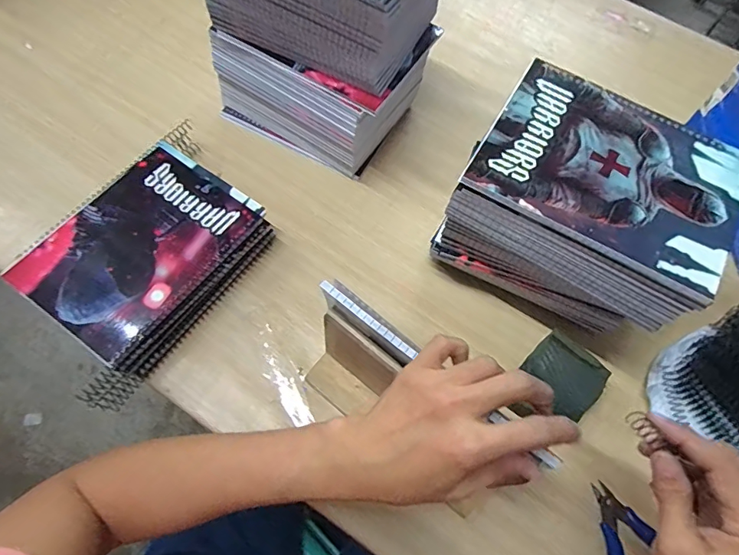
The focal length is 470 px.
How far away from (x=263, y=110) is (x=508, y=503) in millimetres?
509

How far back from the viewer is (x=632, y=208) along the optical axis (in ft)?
1.16

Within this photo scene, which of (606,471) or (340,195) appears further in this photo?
(340,195)

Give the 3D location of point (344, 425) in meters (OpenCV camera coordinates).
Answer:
(-0.016, 0.097, 0.305)

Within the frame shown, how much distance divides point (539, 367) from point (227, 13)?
0.48m

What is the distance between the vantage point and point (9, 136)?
587mm

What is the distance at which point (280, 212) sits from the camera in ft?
1.80

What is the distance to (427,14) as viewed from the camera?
509 millimetres

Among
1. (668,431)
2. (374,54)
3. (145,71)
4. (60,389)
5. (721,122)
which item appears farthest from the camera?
(60,389)

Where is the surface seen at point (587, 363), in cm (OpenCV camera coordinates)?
(21.5, 8.5, 45.5)

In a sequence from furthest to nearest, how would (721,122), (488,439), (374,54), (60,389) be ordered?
(60,389) > (721,122) > (374,54) > (488,439)

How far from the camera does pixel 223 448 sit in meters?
0.32

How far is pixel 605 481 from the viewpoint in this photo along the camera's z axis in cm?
43.2

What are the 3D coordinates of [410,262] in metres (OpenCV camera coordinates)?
(0.047, -0.017, 0.530)

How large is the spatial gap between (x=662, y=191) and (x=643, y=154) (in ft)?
0.12

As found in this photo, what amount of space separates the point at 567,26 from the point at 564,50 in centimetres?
5.9

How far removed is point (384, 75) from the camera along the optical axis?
1.541ft

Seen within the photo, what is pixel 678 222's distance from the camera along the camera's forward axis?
1.150 feet

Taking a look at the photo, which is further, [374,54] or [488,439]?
[374,54]

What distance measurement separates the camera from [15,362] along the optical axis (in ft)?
4.61

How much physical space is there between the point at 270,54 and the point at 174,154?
15.1cm

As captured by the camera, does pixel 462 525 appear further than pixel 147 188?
No

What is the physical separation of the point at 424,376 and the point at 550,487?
231mm
